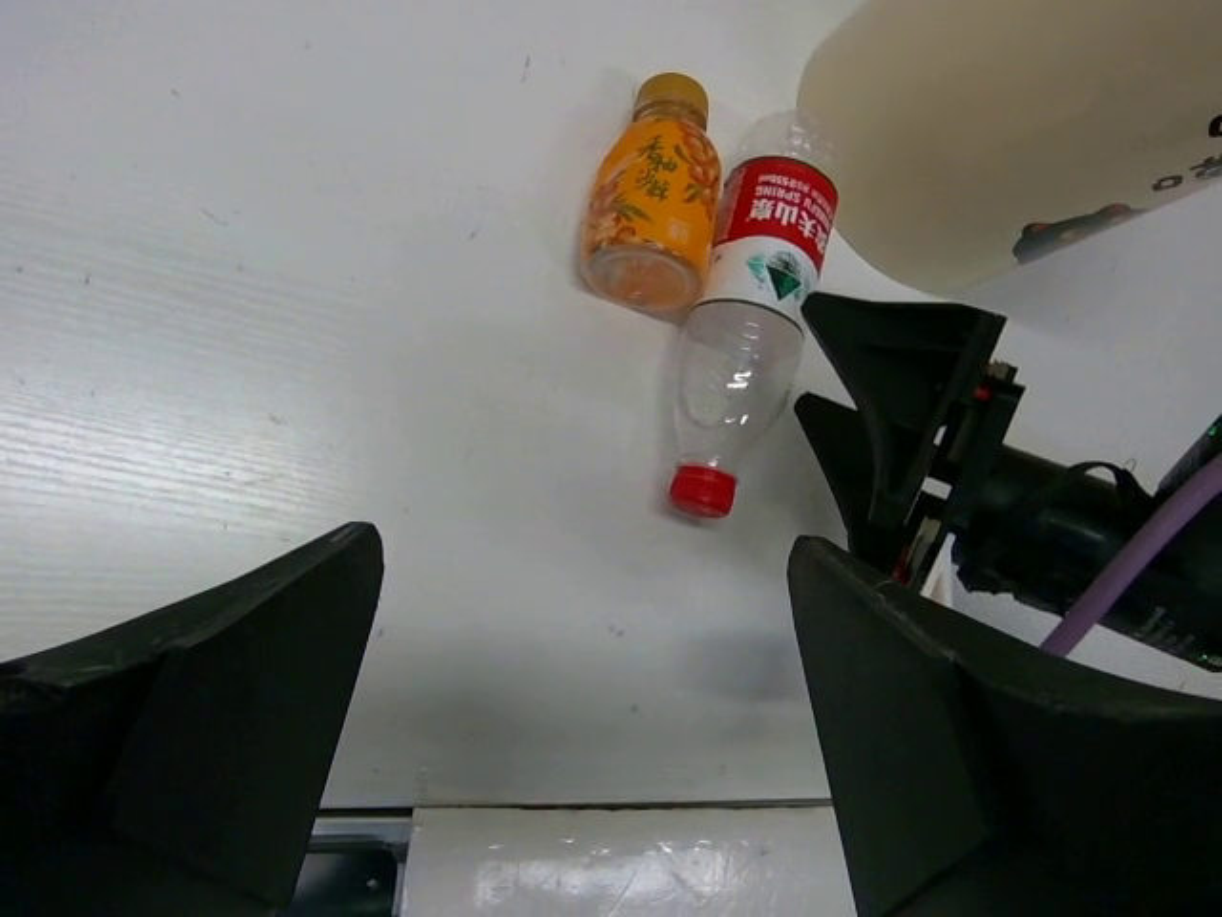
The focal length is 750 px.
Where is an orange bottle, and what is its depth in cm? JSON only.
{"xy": [646, 239], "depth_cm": 34.9}
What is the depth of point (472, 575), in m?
0.352
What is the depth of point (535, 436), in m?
0.374
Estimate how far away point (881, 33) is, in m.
0.433
